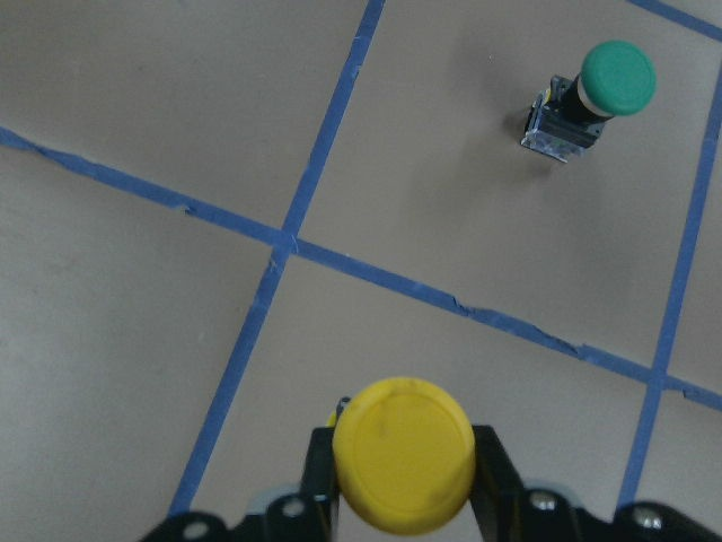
[request] Which is closest to the camera between the spot at [548, 34] and the spot at [301, 487]?
[reply] That's the spot at [301, 487].
[request] Point to the yellow button, then give the depth in centimetres.
[reply] [405, 446], 14.2 centimeters
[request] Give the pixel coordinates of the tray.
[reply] I don't see the tray anywhere in the frame.
